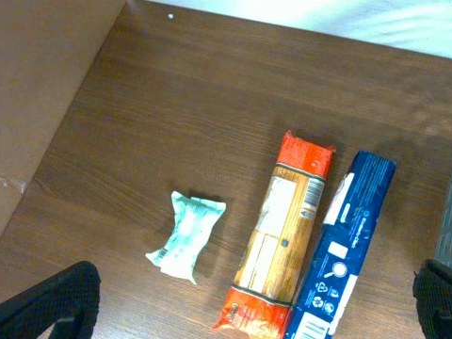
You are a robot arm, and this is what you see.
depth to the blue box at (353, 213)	38.9 cm.
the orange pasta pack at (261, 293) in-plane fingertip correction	Left 1.0 cm, then down 25.3 cm.
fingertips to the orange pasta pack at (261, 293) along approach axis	22.1 cm.
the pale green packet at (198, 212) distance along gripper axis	30.5 cm.
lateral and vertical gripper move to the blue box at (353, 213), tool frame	Right 10.7 cm, then down 14.9 cm.
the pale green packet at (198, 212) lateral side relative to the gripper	Left.
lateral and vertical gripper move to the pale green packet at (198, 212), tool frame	Left 10.4 cm, then down 18.1 cm.
